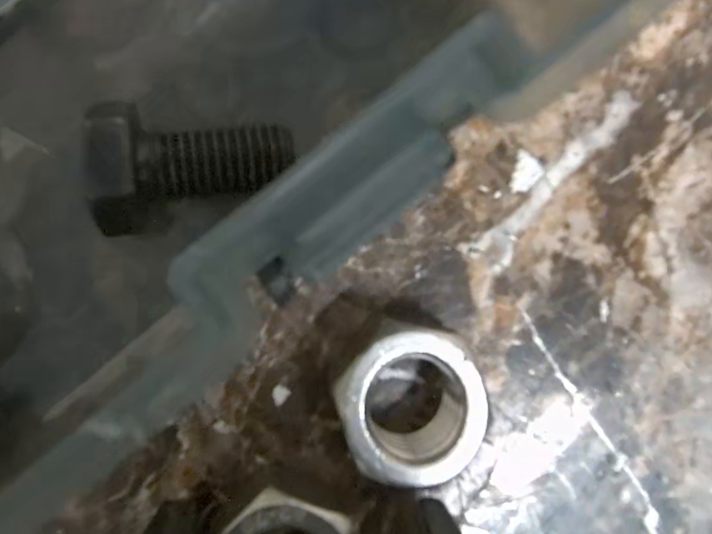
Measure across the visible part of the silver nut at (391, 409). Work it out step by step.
Actual size ~ 2.3 cm
Endpoints: (343, 425), (482, 381)
Apparent size = sqrt((482 - 343)**2 + (425 - 381)**2) = 146 px
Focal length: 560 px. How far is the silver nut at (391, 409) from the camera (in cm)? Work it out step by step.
Depth = focal length * actual size / apparent size = 560 * 2.3 / 146 = 8.8 cm
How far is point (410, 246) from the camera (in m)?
0.102
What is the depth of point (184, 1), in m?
0.102
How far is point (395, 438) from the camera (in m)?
0.095
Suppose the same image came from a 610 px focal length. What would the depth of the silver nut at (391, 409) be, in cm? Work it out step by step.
Depth = focal length * actual size / apparent size = 610 * 2.3 / 146 = 9.6 cm
